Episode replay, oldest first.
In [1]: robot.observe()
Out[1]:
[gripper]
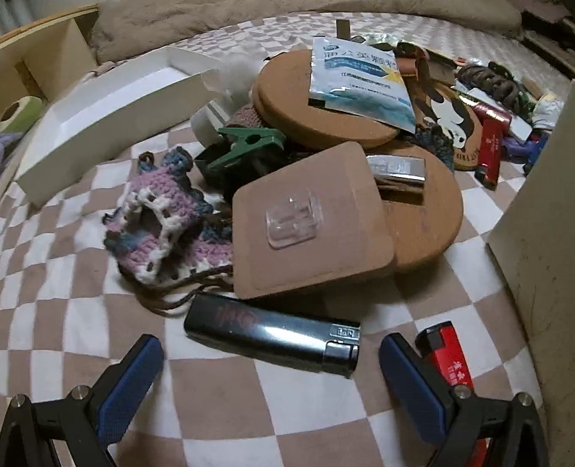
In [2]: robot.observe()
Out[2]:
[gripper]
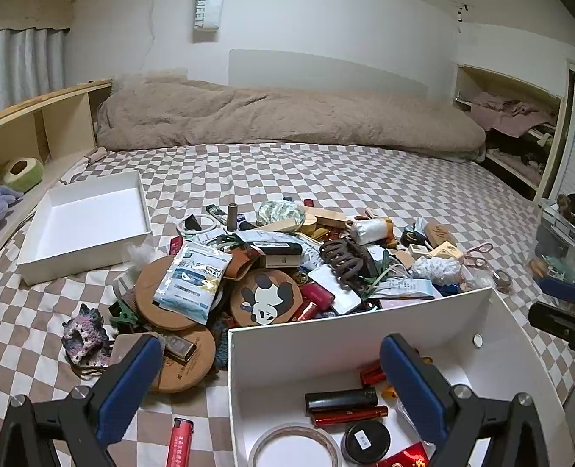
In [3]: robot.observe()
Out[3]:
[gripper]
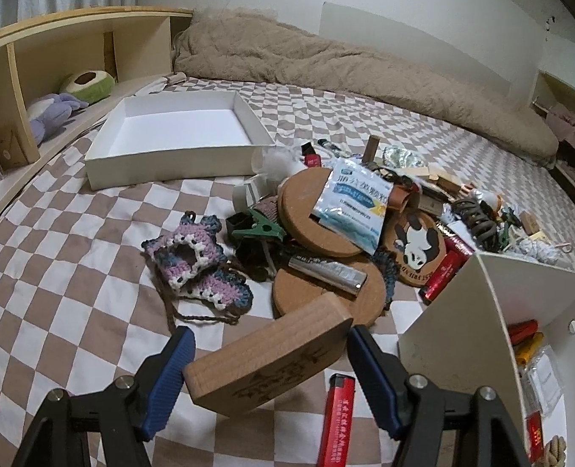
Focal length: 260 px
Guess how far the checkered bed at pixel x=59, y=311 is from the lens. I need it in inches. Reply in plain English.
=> It's 6.2in away.
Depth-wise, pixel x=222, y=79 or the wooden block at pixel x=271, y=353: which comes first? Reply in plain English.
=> I'd say the wooden block at pixel x=271, y=353.
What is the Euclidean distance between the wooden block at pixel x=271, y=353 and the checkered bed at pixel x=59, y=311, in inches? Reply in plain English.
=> Just about 8.2in.
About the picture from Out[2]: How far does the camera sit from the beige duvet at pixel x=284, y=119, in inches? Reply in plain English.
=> 39.7in.
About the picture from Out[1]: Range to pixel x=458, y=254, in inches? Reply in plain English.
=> It's about 5.3in away.
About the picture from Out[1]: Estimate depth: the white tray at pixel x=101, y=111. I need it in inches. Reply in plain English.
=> I'd say 13.1in.
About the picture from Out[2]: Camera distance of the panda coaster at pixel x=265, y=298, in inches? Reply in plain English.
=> Depth: 13.3in.
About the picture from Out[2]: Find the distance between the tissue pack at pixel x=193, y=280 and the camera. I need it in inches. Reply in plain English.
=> Close to 11.4in.
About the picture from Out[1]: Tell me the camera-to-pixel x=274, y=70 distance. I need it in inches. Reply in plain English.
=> Depth: 5.9in.
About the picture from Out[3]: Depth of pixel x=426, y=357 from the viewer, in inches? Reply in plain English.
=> Looks like 6.2in.
